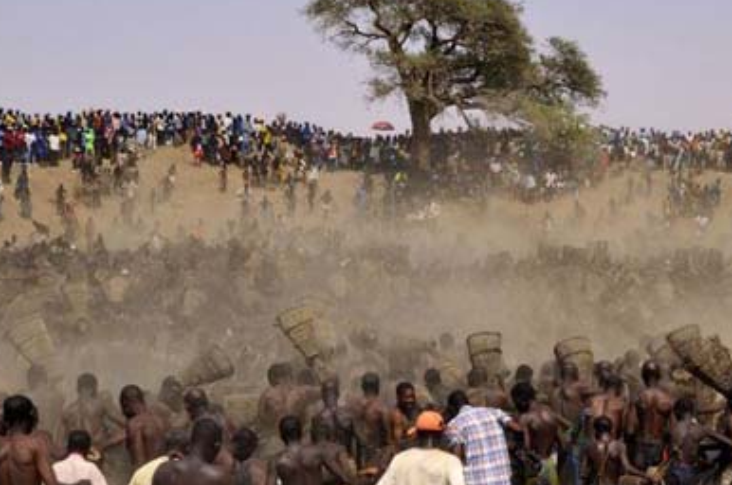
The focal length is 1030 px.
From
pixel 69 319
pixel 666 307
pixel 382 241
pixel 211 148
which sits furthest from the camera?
pixel 211 148

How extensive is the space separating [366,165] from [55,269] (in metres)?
16.2

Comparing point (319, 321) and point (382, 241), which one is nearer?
point (319, 321)

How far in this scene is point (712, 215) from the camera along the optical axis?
31.5 metres

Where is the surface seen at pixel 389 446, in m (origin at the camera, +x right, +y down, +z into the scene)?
(0.24, 2.09, 10.53)

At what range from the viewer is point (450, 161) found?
3521cm

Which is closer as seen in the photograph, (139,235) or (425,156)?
(139,235)

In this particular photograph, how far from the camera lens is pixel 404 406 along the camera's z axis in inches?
395

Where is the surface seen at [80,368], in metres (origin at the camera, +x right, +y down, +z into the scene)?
(-4.72, 2.10, 17.38)

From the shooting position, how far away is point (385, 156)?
36173 mm

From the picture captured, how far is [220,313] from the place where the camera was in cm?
1969

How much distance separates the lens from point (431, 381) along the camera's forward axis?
12302 mm

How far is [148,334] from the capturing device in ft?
61.8

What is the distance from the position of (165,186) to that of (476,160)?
10485 millimetres

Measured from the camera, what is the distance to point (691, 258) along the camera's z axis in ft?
82.7

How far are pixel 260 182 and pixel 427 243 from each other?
7156 mm

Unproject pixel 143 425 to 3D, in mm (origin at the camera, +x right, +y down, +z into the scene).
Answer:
(-2065, 1702, 9676)

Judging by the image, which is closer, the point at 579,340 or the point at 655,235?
the point at 579,340

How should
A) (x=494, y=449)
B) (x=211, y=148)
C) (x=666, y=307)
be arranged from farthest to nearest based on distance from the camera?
(x=211, y=148), (x=666, y=307), (x=494, y=449)

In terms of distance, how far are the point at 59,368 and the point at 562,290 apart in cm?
1126

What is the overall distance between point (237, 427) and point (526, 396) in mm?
2829

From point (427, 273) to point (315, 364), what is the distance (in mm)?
9068

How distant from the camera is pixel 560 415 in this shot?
10963 mm
